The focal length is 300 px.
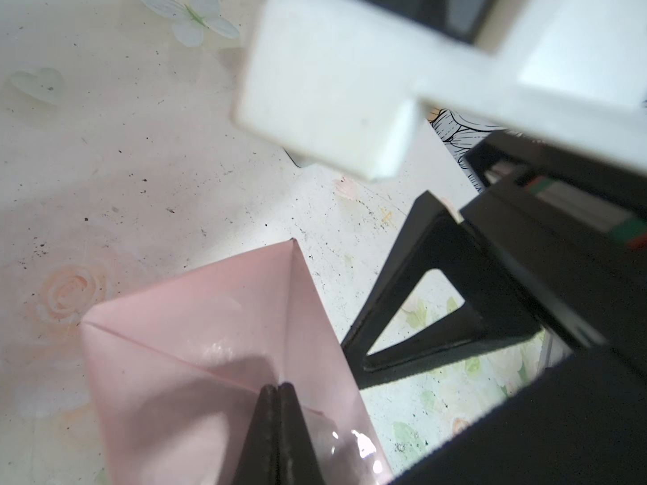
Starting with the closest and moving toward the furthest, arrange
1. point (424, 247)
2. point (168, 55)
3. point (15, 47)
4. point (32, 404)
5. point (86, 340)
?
point (86, 340) → point (424, 247) → point (32, 404) → point (15, 47) → point (168, 55)

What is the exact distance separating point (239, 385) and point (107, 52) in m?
0.302

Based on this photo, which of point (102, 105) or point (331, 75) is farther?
point (102, 105)

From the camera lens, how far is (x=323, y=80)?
42 millimetres

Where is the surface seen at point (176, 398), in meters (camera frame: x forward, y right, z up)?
(0.081, -0.042, -0.041)

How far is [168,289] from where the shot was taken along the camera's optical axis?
0.089 m

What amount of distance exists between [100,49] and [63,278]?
19.8cm

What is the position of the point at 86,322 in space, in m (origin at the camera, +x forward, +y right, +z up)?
(0.076, -0.067, -0.021)

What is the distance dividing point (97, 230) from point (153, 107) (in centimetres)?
12.2

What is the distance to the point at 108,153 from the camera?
21.2 cm

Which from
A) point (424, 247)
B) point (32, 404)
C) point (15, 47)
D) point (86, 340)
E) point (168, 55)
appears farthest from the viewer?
point (168, 55)

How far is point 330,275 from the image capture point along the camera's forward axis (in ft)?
0.997

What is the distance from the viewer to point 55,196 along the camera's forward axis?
0.596 ft

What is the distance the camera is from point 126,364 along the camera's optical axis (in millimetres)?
77

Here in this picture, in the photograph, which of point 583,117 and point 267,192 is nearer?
point 583,117

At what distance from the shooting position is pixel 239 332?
9.7 cm

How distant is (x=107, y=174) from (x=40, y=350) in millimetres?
121

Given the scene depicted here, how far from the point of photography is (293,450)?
0.227 feet

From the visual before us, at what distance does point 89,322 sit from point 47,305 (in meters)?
0.136

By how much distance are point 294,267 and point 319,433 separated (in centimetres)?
5.3

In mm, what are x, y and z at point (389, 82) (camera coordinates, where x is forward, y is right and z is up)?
(42, 9, 21)

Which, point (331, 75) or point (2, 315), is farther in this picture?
point (2, 315)

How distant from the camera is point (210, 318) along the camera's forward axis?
9.3 centimetres
